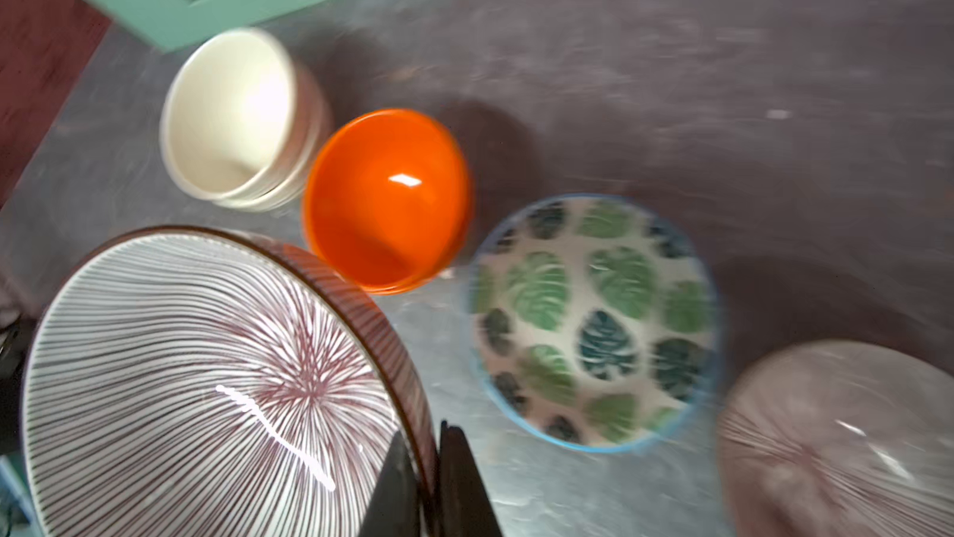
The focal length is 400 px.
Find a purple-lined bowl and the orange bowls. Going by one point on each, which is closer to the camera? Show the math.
Purple-lined bowl: at (205, 405), depth ≈ 13.3 cm
Orange bowls: at (386, 196), depth ≈ 29.6 cm
Depths: 13.3 < 29.6
Closer to the camera: purple-lined bowl
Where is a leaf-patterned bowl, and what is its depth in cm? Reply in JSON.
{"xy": [594, 320], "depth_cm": 24.6}
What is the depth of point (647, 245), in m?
0.22
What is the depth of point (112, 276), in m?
0.11
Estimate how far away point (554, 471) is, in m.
0.25
